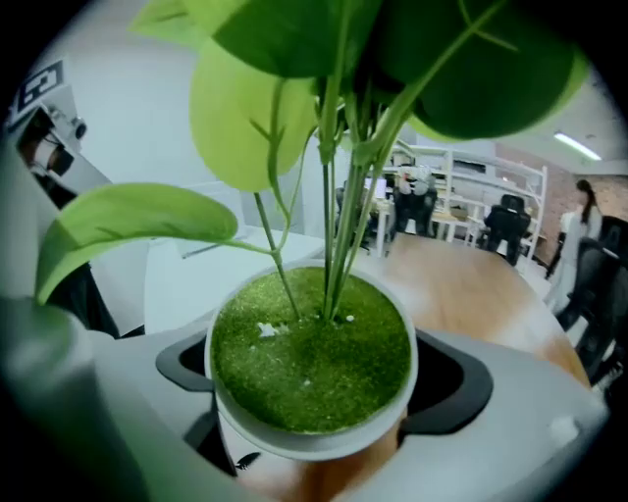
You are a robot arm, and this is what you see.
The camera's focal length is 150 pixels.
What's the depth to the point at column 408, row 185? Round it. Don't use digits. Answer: one hundred twenty-six centimetres
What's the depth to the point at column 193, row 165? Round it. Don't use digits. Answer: eighty-one centimetres
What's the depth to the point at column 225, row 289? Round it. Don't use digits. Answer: thirty centimetres
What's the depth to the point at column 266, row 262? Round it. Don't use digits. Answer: forty-three centimetres
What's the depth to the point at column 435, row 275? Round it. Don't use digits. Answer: thirty-six centimetres
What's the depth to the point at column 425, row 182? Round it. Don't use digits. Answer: one hundred seventeen centimetres
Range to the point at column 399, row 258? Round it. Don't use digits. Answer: forty-six centimetres
